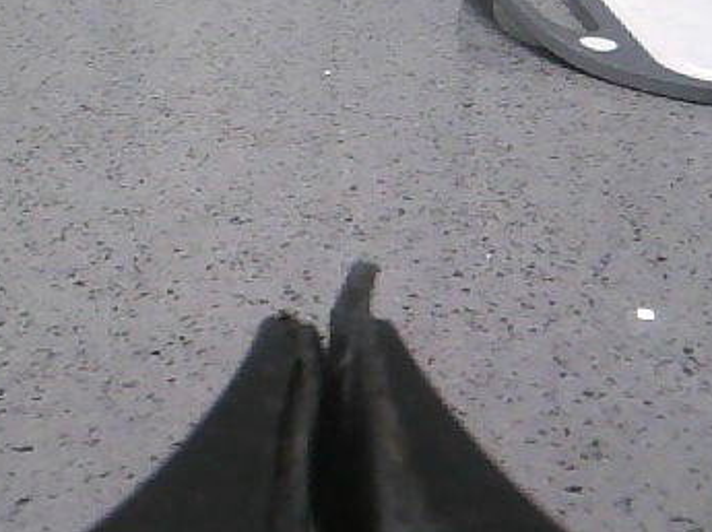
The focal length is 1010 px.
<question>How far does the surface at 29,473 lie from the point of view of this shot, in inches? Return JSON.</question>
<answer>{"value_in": 8.2}</answer>
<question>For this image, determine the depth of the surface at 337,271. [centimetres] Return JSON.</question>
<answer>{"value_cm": 27.3}</answer>
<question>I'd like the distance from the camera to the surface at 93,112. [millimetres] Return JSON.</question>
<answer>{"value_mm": 353}</answer>
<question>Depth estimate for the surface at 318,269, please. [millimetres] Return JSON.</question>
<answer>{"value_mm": 273}</answer>
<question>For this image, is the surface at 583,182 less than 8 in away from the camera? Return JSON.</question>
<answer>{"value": false}</answer>
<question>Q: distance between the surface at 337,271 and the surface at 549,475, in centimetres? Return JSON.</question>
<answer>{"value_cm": 8.5}</answer>
